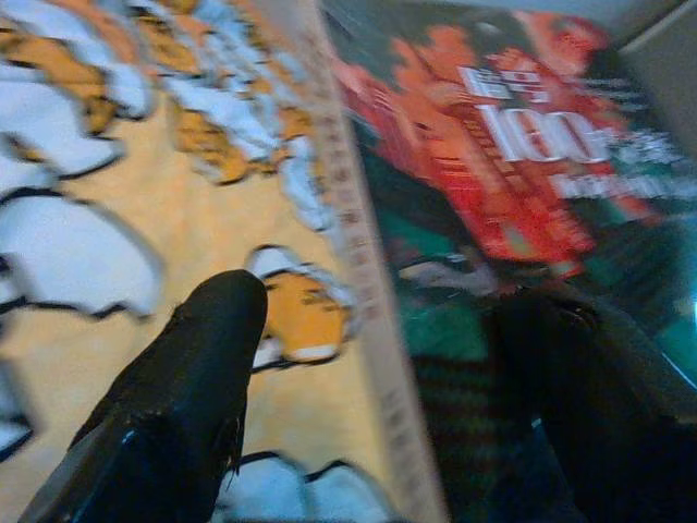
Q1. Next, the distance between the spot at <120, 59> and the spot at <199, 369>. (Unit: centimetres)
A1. 50.6 centimetres

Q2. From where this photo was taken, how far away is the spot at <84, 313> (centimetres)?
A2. 26.0 centimetres

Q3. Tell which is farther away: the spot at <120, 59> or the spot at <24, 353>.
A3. the spot at <120, 59>

